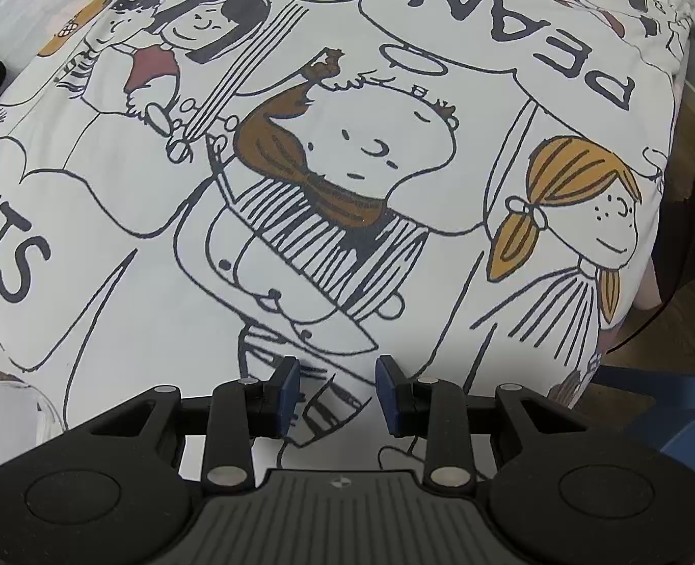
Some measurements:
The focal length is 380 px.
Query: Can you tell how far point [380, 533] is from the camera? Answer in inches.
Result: about 1.9 in
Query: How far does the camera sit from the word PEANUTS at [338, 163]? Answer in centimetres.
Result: about 19.8 cm
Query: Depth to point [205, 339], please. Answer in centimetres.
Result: about 17.9 cm
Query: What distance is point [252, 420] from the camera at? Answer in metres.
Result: about 0.099 m
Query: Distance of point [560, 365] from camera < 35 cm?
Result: yes
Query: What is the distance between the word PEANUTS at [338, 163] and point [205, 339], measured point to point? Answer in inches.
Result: about 4.5 in
